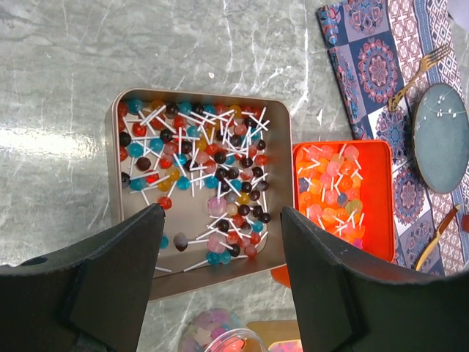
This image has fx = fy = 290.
TCP lateral offset to the jar: left by 1.3 centimeters
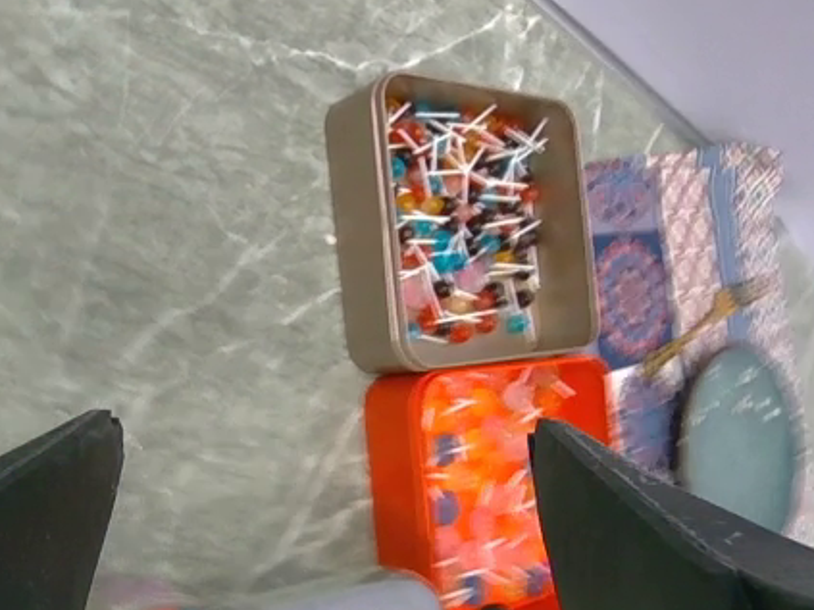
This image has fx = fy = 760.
TCP lateral offset to the orange tin near (445, 430): right by 6.5 centimeters
